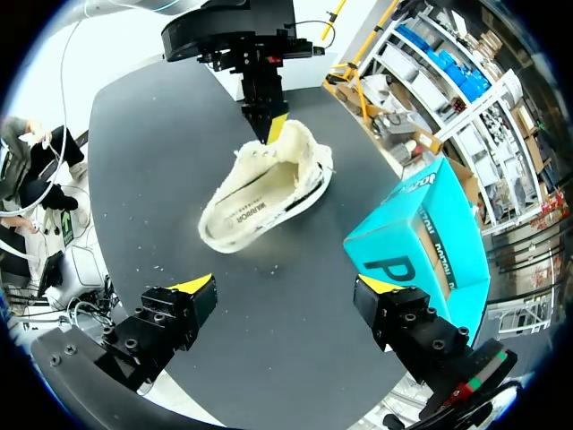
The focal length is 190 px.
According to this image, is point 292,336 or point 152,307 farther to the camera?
point 292,336

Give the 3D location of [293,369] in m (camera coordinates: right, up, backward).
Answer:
(0.009, -0.264, -0.238)

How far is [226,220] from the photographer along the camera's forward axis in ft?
0.843

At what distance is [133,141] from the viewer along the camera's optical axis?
27.5 centimetres

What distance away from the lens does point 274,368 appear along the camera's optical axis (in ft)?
0.758

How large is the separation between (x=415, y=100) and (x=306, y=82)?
7.121 ft

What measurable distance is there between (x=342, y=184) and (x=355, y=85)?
2.108 metres

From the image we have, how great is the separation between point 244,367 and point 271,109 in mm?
351

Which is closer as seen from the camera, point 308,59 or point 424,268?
point 424,268

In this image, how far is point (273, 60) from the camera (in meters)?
0.126

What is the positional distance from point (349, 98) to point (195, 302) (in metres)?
2.201

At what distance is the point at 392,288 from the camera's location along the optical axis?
0.081 m

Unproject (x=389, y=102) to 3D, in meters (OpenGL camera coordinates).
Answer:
(1.153, 1.246, -1.642)

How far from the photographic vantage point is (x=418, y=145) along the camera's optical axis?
1409mm

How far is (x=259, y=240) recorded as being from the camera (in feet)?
0.972

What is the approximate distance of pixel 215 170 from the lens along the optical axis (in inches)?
12.23

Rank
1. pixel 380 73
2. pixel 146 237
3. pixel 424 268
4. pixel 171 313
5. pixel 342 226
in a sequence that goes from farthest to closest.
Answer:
pixel 380 73 → pixel 342 226 → pixel 146 237 → pixel 424 268 → pixel 171 313

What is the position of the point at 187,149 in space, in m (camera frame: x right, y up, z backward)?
(-0.189, 0.120, -0.307)

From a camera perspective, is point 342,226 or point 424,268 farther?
point 342,226

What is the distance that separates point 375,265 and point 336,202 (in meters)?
0.144

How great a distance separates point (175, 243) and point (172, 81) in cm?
43.7

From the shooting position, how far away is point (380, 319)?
0.236 feet

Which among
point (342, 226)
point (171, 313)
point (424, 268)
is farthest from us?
point (342, 226)
